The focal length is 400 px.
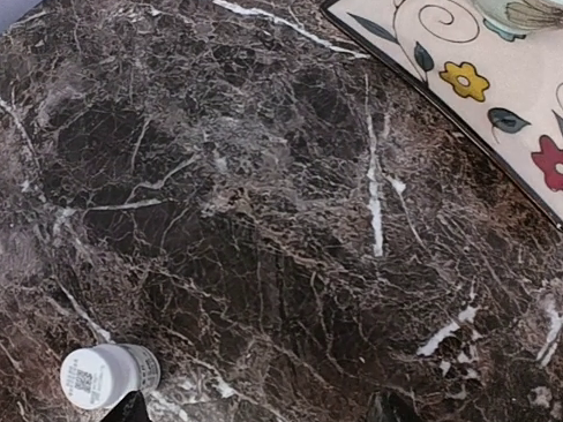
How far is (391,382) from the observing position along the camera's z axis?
17.5 centimetres

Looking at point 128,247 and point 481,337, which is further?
point 128,247

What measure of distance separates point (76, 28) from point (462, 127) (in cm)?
29.5

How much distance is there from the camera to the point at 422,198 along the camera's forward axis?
0.208m

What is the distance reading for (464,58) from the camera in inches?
9.08

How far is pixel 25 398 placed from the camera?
6.85 inches

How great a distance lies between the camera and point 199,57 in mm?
249

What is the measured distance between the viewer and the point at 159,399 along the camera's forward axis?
0.176 m

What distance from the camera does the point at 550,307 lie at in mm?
182

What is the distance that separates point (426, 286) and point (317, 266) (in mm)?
57

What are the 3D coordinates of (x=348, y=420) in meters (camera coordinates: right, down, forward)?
(0.033, 0.100, 0.170)

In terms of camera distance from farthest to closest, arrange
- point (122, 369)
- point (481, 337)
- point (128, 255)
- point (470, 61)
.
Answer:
point (470, 61) → point (128, 255) → point (481, 337) → point (122, 369)

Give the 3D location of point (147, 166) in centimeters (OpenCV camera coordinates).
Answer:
(-7.8, -2.6, 22.1)

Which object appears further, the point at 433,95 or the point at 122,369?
the point at 433,95

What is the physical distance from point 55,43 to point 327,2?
21.7 cm

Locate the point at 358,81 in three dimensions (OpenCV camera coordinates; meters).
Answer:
(0.049, -0.081, 0.236)

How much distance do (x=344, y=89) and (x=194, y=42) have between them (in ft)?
0.360

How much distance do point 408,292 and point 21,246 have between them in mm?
226

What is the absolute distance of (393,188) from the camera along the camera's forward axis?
210mm

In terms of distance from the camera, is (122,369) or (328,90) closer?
(122,369)

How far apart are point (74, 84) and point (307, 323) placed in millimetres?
226

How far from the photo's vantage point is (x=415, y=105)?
22.9 cm

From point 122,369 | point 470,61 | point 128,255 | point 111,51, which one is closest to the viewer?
point 122,369
